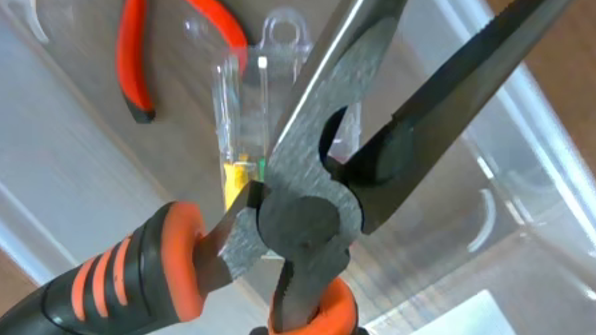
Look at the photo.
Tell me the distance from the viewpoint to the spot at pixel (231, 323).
About 28.2 cm
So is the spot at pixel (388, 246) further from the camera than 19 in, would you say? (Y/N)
N
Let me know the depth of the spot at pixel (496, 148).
About 23.9 cm
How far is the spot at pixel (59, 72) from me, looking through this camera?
About 25.1 cm
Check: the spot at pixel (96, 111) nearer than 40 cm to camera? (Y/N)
Y
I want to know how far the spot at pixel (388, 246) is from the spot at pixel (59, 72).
About 21.7 cm
